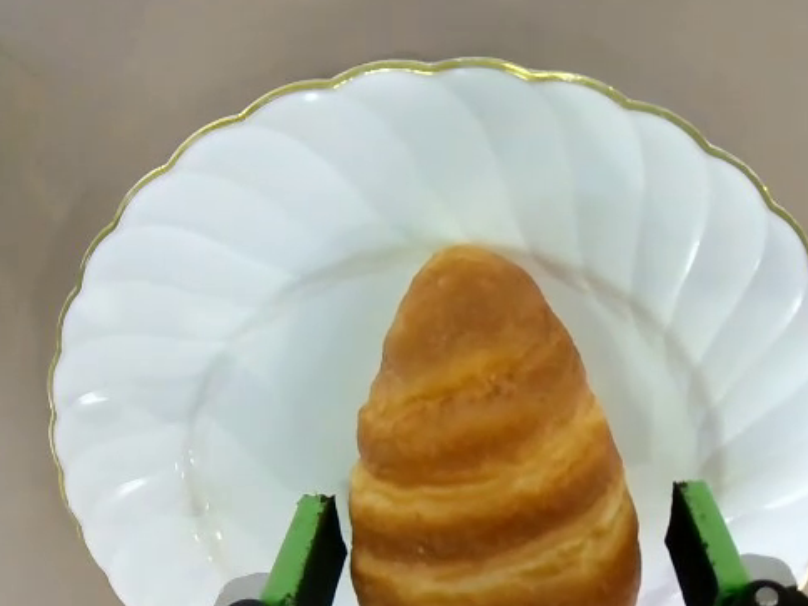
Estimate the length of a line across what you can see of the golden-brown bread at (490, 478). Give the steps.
True span: about 5.8 cm
Opposite edges: (353, 478), (623, 478)
Span in the image = 623 - 353 = 270 px
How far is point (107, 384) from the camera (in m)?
0.13
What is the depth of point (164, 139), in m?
0.13
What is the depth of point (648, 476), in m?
0.15
